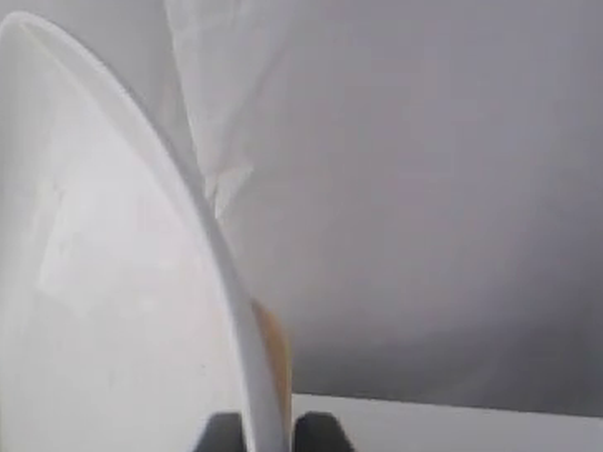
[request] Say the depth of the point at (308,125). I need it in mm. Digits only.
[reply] 452
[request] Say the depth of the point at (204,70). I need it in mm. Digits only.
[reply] 435
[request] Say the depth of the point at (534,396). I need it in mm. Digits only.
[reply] 576
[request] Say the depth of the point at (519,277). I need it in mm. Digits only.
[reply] 517
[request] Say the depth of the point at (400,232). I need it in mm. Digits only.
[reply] 495
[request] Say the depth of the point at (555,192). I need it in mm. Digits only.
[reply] 480
